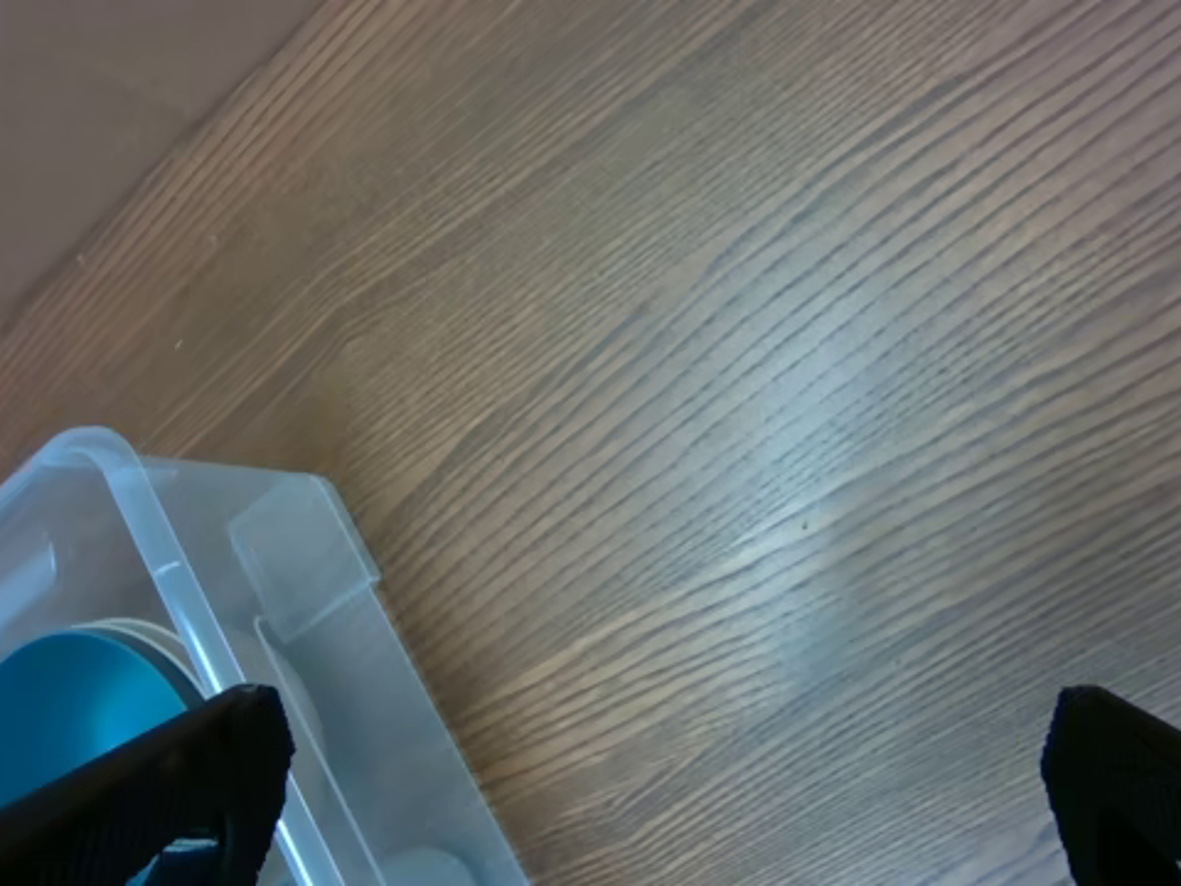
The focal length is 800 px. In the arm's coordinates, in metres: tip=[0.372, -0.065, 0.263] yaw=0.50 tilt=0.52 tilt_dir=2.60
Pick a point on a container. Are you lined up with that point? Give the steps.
Container: at (195, 554)
Going straight down, the gripper lands at: (829, 527)
Error right in the picture ≈ -0.237 m
Error up in the picture ≈ -0.008 m
Picture right, in the arm's axes = (cos(yaw), sin(yaw)) = (cos(0.50), sin(0.50)) = (0.878, 0.479)
Picture up, in the arm's axes = (-sin(yaw), cos(yaw)) = (-0.479, 0.878)
Move = error right * picture right + error up * picture up = -0.237 * (0.878, 0.479) + (-0.008) * (-0.479, 0.878) = (-0.204, -0.121) m
Target = tip + move = (0.372, -0.065) + (-0.204, -0.121) = (0.168, -0.186) m
Length of the move = sqrt((-0.204)^2 + (-0.121)^2) = 0.237 m
Lined up (within 0.02 m)? 0.237 >= 0.02, so no
